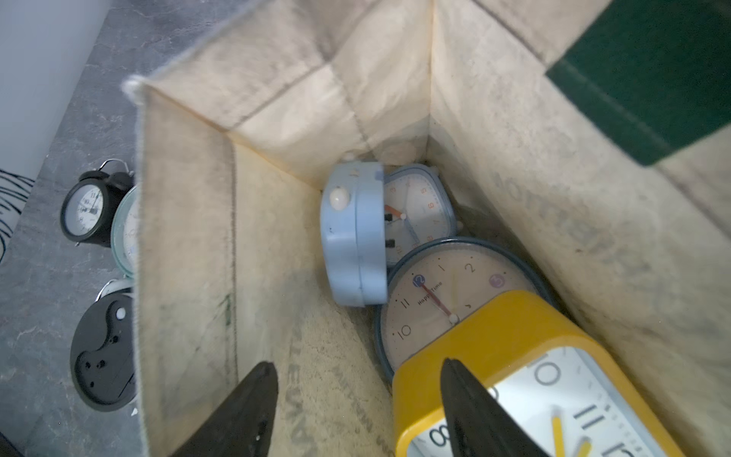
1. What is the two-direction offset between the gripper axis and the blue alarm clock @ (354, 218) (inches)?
0.1 inches left, 1.0 inches up
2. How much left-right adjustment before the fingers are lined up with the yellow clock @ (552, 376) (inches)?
3.2 inches right
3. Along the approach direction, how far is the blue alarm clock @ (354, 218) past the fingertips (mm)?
74 millimeters
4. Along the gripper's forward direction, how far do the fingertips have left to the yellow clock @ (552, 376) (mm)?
9 millimeters
